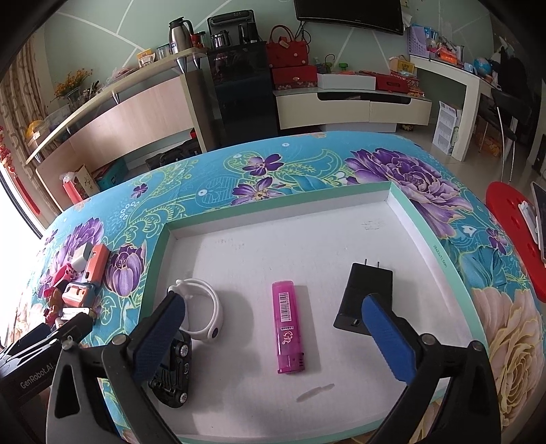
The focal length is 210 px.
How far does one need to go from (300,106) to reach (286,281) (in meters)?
1.27

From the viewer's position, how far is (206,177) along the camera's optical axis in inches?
13.30

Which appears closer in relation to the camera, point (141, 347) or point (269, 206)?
point (141, 347)

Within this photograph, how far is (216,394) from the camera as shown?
0.430ft

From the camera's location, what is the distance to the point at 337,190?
9.24 inches

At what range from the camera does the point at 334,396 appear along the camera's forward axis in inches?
4.73

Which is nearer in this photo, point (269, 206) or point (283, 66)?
point (269, 206)

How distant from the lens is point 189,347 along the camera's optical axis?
0.14 meters

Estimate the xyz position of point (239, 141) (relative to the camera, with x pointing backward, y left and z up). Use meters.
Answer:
(-1.219, 0.205, 0.590)

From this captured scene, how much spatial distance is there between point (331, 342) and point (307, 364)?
2.7cm

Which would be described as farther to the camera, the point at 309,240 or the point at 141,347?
the point at 309,240

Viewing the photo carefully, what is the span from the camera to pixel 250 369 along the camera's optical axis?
145 millimetres

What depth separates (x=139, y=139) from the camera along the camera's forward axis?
1.19 m

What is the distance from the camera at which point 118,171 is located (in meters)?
1.36

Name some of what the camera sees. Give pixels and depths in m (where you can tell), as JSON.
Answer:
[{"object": "white-strapped watch", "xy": [205, 314], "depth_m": 0.182}, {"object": "red stool", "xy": [512, 232]}, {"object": "pink lighter", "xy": [288, 331], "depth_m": 0.152}, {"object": "black plug adapter", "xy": [367, 290]}, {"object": "black toy car", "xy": [174, 372], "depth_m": 0.123}]

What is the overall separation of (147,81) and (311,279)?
1741mm

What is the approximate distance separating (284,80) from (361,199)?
1.32m

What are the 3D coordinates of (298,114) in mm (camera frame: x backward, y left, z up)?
(-1159, -168, 760)
